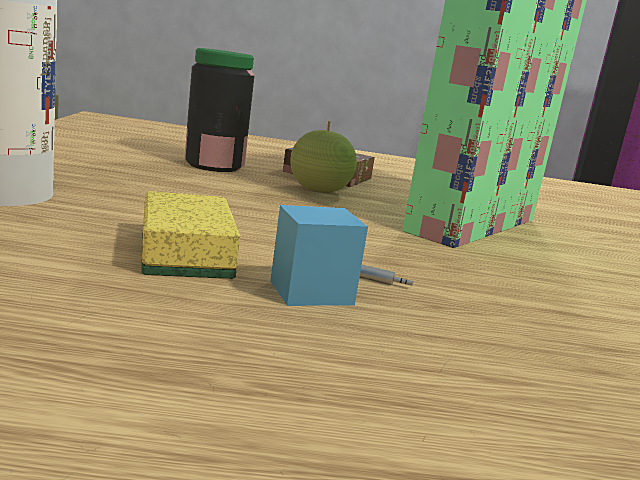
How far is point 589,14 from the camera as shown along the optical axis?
3296mm

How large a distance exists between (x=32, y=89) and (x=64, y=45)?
12.300ft

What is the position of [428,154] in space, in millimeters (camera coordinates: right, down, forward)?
(94, -74, 569)

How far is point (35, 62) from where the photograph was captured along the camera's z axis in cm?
48.8

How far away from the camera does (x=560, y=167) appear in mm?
3516

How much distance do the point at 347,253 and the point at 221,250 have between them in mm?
81

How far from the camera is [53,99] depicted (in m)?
0.519

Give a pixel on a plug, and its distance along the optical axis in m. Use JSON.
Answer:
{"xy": [381, 276], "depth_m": 0.456}

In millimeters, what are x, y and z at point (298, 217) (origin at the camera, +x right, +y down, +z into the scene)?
(-13, -14, 396)

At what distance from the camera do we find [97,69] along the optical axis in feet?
12.674

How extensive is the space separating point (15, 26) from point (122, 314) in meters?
0.250

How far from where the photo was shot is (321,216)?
40.6cm

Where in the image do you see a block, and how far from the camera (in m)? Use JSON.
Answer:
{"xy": [318, 256], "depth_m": 0.395}

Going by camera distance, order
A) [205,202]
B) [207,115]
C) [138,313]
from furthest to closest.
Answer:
[207,115]
[205,202]
[138,313]

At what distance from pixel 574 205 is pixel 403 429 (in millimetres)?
626

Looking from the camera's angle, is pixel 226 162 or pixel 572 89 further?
pixel 572 89

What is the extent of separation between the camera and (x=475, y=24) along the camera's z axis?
52.6 centimetres

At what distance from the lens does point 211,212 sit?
1.494 feet

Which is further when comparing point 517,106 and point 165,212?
point 517,106
